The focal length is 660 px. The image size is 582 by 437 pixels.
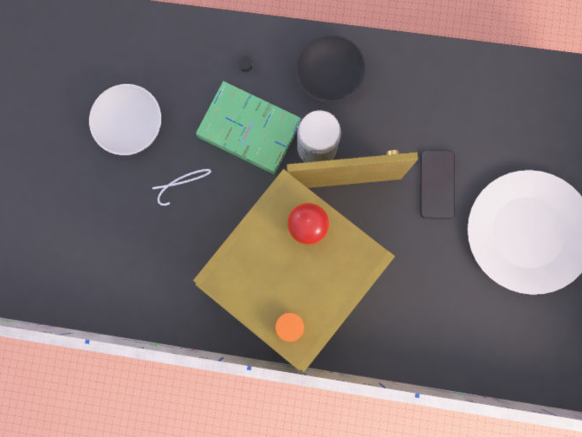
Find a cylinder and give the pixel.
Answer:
[289,327]

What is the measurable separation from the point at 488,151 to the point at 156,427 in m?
1.265

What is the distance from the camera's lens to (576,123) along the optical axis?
1481mm

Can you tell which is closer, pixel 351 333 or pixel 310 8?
pixel 351 333

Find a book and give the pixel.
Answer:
[248,127]

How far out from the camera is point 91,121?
144.5cm

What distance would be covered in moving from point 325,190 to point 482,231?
0.350 meters

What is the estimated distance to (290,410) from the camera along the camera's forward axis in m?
1.995

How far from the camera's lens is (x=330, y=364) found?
1.418 m

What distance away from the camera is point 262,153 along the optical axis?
1441mm

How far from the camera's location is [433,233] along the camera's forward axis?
4.765 ft

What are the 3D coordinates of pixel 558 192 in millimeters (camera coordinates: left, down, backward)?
(-575, -55, -1449)

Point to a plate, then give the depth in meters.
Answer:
(531, 231), 1.447 meters

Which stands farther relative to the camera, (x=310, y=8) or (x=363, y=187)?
(x=310, y=8)

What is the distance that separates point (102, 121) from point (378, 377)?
832mm

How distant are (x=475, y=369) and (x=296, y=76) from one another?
739 millimetres

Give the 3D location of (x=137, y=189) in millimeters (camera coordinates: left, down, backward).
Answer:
(347, -66, -1470)

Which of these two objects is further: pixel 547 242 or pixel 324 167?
pixel 547 242

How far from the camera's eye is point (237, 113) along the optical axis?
1453 mm

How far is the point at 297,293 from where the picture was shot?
1.230 m
